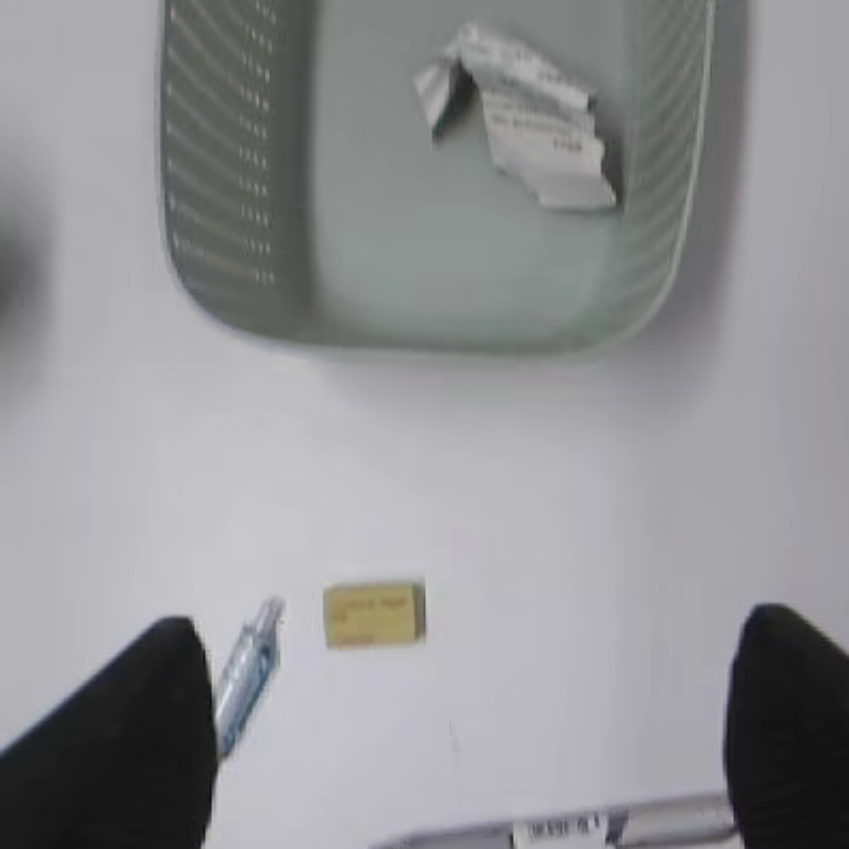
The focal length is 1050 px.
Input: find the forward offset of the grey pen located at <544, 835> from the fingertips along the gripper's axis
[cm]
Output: 19
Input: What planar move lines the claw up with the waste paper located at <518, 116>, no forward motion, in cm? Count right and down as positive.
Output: (+2, -3)
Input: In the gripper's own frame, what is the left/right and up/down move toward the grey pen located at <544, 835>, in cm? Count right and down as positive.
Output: (+3, +20)
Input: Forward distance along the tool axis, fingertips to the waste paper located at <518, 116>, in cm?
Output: 29
